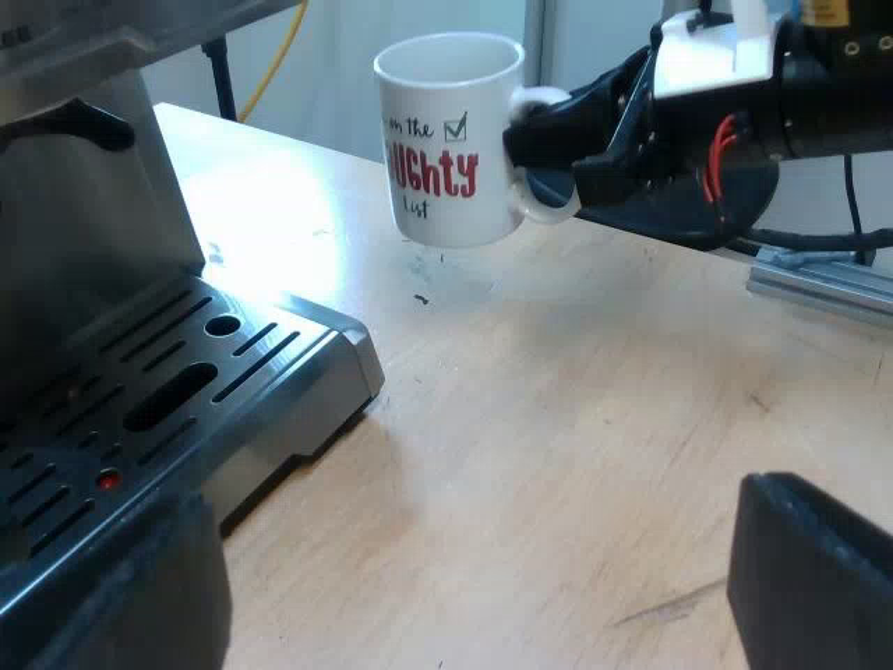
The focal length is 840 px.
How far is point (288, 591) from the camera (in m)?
0.397
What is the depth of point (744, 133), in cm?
35.9
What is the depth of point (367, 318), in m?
0.566
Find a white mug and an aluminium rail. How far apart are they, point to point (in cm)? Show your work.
White mug: pixel (447, 140), depth ≈ 43.6 cm
Aluminium rail: pixel (825, 281), depth ≈ 56.8 cm
Difference in the image plane ≈ 25.8 cm
Depth difference = 56.8 − 43.6 = 13.2 cm
Distance = √(difference in the image plane² + depth difference²) = √(25.8² + 13.2²) = 29.0 cm
